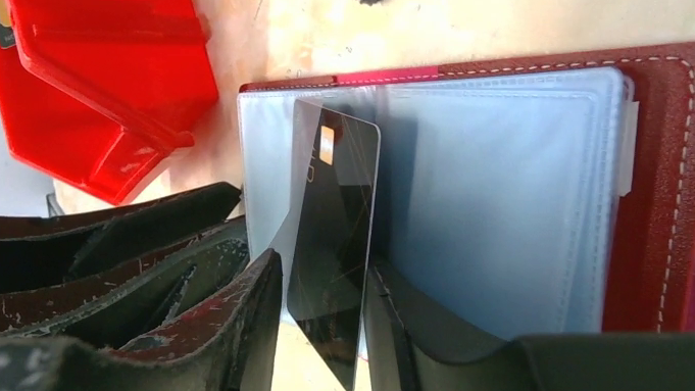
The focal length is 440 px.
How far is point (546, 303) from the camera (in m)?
0.100
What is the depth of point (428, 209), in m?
0.122
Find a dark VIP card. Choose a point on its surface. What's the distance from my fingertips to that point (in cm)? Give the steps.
Where the fingertips would meet: at (324, 257), depth ≈ 14.9 cm
Dark VIP card: at (334, 231), depth ≈ 14.2 cm
Forward = object depth - fingertip depth = 14.2 - 14.9 = -0.7 cm
Right of the fingertips ≈ 0.3 cm
Down from the fingertips ≈ -0.9 cm
Distance = sqrt(forward^2 + right^2 + down^2) = sqrt((-0.7)^2 + 0.3^2 + (-0.9)^2) = 1.2 cm
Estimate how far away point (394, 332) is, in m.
0.085
